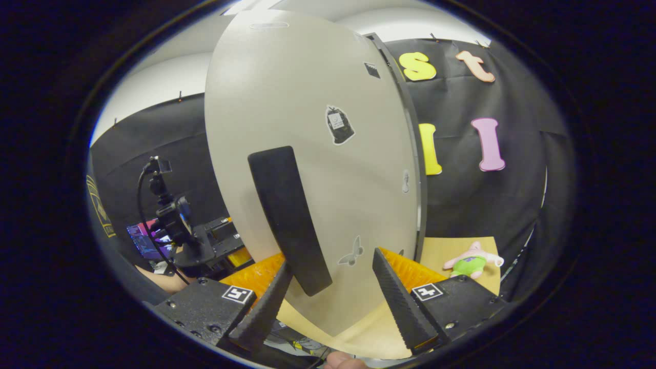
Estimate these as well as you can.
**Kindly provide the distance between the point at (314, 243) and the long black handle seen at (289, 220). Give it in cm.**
about 4 cm

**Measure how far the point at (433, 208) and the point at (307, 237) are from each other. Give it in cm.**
about 75 cm

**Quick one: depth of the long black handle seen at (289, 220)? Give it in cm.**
about 11 cm

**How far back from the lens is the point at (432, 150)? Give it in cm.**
about 60 cm

